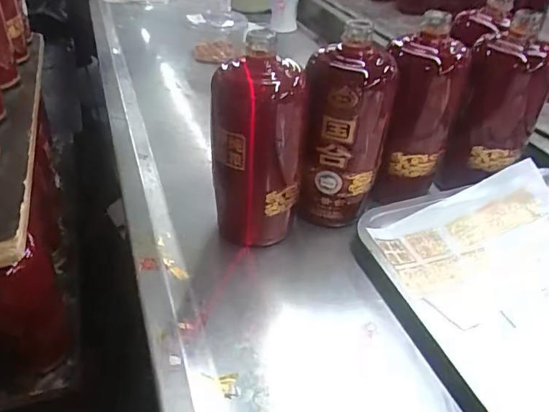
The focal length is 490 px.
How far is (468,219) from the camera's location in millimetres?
505

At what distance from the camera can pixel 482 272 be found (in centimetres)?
46.2

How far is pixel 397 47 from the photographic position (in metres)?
0.511

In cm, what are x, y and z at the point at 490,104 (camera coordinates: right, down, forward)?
(22.5, -10.6, 52.6)

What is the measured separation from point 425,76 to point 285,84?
176 mm

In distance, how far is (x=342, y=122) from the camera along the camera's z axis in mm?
429

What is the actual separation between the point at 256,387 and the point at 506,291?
0.240 metres

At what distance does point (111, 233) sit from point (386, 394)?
801mm

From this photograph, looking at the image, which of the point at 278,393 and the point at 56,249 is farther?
the point at 56,249

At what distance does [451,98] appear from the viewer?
50.0 cm

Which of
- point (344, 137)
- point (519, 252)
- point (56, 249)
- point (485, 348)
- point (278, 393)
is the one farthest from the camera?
point (56, 249)

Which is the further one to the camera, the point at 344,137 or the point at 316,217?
the point at 316,217

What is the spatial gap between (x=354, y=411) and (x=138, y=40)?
128.2 cm

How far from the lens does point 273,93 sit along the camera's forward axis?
1.277ft

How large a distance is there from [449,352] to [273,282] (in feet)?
0.495

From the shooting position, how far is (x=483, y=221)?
510 mm

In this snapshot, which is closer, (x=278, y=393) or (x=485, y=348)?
(x=278, y=393)

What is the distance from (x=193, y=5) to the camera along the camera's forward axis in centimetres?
136.8

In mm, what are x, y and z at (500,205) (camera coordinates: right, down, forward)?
(233, 0, 522)

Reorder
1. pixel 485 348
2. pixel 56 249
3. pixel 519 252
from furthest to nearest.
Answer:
pixel 56 249 → pixel 519 252 → pixel 485 348

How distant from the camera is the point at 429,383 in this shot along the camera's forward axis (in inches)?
14.61

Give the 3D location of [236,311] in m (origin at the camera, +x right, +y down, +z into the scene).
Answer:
(-0.032, 0.089, 0.409)

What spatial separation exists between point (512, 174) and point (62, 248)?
1.948 feet
